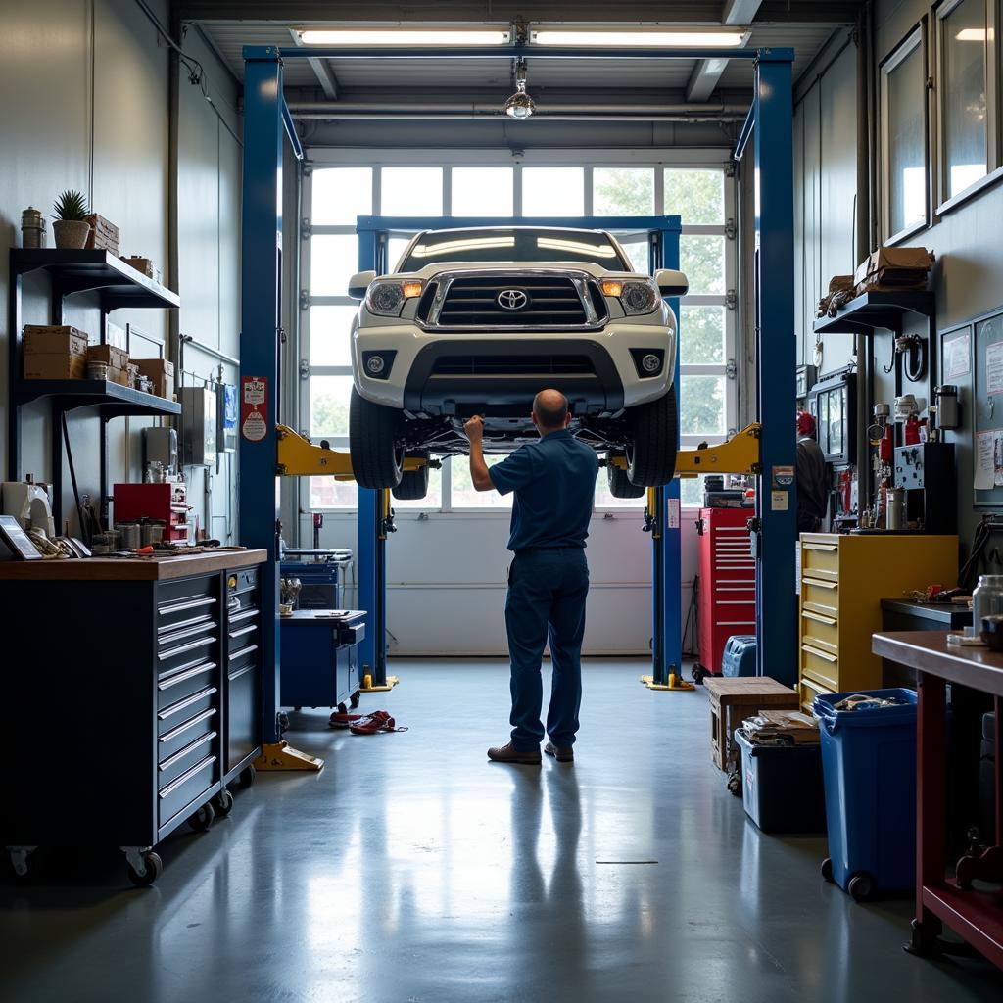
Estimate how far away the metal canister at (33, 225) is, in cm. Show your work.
Endpoints: (32, 207), (33, 248)
Physical size ≈ 18.8 cm
Size in the image = sqrt((33 - 32)^2 + (248 - 207)^2) = 41 px
Focal length ≈ 1020 px
Depth = focal length * physical size / size in the image = 1020 * 18.8 / 41 = 467.7 cm
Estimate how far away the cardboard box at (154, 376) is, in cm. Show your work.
Endpoints: (138, 374), (174, 374)
Physical size ≈ 19.9 cm
Size in the image = 174 - 138 = 36 px
Depth = focal length * physical size / size in the image = 1020 * 19.9 / 36 = 563.8 cm
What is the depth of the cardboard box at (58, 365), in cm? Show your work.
Endpoints: (22, 367), (85, 367)
Physical size ≈ 28.3 cm
Size in the image = 85 - 22 = 63 px
Depth = focal length * physical size / size in the image = 1020 * 28.3 / 63 = 458.2 cm
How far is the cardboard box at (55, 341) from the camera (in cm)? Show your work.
Endpoints: (22, 338), (88, 340)
Physical size ≈ 29.7 cm
Size in the image = sqrt((88 - 22)^2 + (340 - 338)^2) = 66 px
Depth = focal length * physical size / size in the image = 1020 * 29.7 / 66 = 459.0 cm
